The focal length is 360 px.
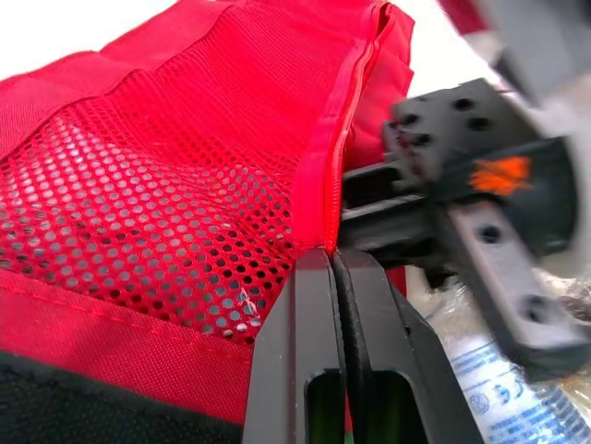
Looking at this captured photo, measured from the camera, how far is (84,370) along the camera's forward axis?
3.43 inches

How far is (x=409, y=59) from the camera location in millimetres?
282

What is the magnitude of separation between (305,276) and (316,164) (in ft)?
0.17

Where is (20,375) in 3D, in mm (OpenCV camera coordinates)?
(-65, 36, 84)

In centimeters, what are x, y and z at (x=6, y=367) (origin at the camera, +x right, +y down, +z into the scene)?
(-6.8, 3.4, 8.4)

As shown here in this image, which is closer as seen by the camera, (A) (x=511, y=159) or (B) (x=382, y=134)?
(A) (x=511, y=159)

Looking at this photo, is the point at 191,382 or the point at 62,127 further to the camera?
the point at 62,127

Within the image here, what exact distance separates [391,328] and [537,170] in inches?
2.54

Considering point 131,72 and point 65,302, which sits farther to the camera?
point 131,72

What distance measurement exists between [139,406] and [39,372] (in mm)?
25

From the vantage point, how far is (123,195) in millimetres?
121

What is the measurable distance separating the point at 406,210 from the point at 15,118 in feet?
0.48

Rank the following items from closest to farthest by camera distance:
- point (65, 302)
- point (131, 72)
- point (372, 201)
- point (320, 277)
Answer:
point (320, 277), point (65, 302), point (372, 201), point (131, 72)

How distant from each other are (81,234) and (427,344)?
102mm

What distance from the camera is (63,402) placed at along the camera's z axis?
8.3 cm

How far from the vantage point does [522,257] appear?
3.51 inches

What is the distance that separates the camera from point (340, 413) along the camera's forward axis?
5.8 cm

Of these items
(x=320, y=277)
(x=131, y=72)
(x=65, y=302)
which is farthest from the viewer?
(x=131, y=72)

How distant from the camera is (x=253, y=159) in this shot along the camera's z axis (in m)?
0.16

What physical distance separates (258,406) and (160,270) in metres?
0.06

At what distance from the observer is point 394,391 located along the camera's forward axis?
0.194 feet

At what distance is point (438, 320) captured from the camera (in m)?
0.14

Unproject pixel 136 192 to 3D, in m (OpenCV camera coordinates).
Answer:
(-0.055, -0.010, 0.124)
